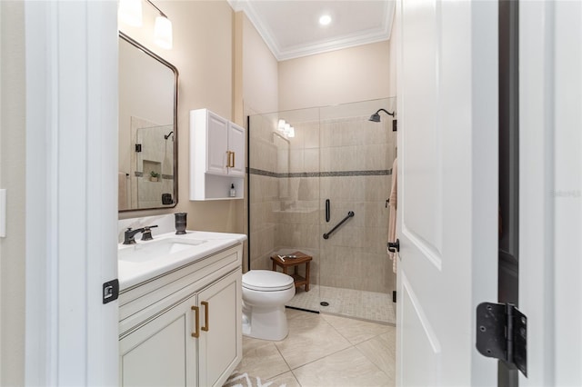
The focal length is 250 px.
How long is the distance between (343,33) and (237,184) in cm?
215

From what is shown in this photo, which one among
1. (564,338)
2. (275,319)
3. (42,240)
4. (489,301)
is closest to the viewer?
(564,338)

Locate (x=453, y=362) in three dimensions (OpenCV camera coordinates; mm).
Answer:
(310, 324, 469)

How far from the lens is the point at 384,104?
8.68ft

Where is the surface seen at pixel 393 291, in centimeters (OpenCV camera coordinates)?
(105, 100, 252)

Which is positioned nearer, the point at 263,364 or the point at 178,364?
the point at 178,364

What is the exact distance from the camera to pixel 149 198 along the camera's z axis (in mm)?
1464

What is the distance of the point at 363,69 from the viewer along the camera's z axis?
2.92m

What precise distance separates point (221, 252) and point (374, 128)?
2.18m

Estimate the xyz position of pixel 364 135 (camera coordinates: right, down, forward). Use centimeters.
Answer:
(83, -65, 277)

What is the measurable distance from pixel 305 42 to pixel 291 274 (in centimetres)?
280

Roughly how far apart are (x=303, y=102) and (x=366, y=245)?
1.94 metres

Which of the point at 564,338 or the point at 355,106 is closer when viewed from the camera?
the point at 564,338

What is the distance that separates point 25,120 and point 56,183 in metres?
0.15

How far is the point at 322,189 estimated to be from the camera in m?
2.91

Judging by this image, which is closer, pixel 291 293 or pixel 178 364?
pixel 178 364

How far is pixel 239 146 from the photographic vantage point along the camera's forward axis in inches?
85.2

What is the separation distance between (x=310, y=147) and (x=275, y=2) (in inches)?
57.5

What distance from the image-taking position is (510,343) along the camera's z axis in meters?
0.37

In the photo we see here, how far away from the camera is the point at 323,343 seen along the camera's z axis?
1.85m

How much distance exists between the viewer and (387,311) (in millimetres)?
2336

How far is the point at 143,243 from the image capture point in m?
1.33

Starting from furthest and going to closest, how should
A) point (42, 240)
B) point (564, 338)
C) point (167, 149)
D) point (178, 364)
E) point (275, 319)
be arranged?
1. point (275, 319)
2. point (167, 149)
3. point (178, 364)
4. point (42, 240)
5. point (564, 338)
